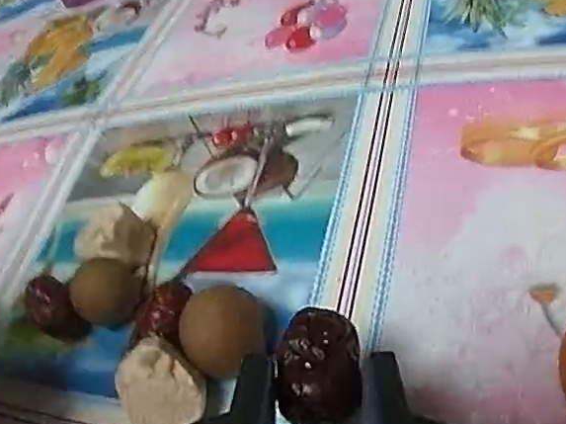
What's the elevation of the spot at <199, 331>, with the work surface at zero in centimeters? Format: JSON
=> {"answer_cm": 1.9}
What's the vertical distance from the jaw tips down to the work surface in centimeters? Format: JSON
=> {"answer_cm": 2.1}
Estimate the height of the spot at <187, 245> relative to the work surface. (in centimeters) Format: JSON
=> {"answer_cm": 0.0}
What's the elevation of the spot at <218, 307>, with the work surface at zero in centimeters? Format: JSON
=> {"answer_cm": 1.9}
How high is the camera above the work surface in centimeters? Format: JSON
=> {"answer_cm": 13.6}
